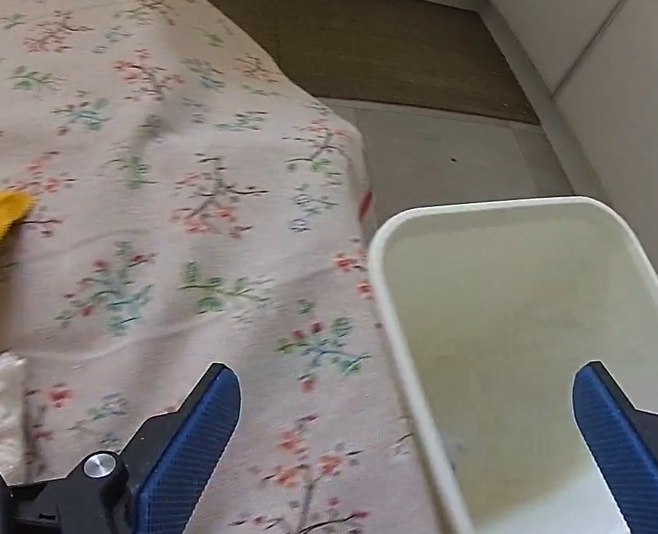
What's nearer the camera in this picture, the bin at <561, 208> or the spot at <581, 72>?

The bin at <561, 208> is closer to the camera.

Does the gap between the lens and the floral cloth at <168, 147> exceed 11 cm?

yes

Distance, the floral cloth at <168, 147> to the bin at <561, 208>? Round it.

About 27 cm.

How far is the spot at <619, 174> from where the picture was taken? Round it.

The camera is 56 cm from the spot at <619, 174>.

How far is the spot at <454, 16> from me, looking through this camera? Round it.

I'd estimate 92 cm.

How far is the spot at <569, 52> from where the picture was taken? Round it.

It's roughly 64 cm from the lens.

From the camera, how far is the spot at <648, 331>? Round it.

The spot at <648, 331> sits about 29 cm away.

